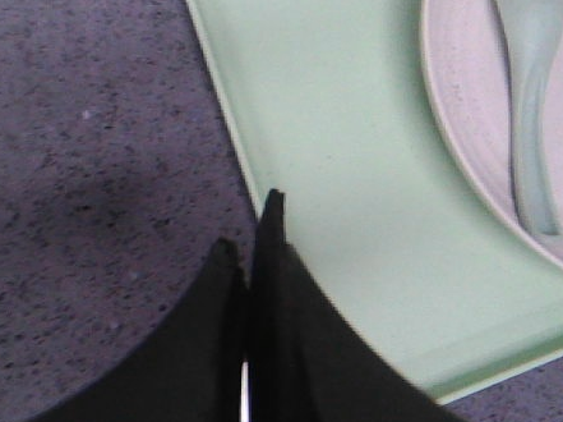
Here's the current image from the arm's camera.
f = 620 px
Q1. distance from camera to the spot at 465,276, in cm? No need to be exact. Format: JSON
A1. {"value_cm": 29}

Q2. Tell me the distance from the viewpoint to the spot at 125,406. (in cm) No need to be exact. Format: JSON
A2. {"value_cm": 7}

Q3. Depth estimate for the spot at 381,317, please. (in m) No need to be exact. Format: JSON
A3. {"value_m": 0.27}

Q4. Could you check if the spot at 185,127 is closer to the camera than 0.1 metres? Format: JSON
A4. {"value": false}

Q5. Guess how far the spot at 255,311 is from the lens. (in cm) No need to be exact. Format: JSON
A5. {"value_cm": 11}

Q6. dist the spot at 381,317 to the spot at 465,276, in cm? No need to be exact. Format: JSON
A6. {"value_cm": 4}

